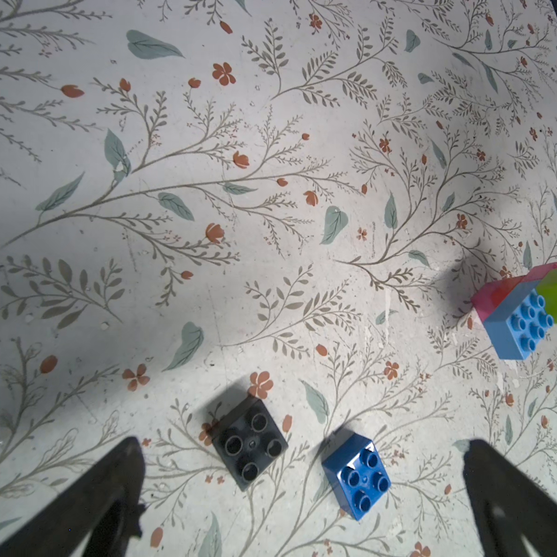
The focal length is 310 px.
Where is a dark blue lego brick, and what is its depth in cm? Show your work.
Location: (354, 467)
Edge pixels: (332, 488), (383, 464)
Span in pixels = sqrt((383 - 332)^2 + (488 - 464)^2) = 56 px
Actual span: about 3.5 cm
Distance = focal length * actual span / span in pixels = 310 * 3.5 / 56 = 19.4 cm
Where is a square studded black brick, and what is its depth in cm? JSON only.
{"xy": [249, 442], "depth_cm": 16.7}
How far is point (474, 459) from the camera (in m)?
0.09
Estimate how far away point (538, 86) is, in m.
0.44
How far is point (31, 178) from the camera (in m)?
0.16
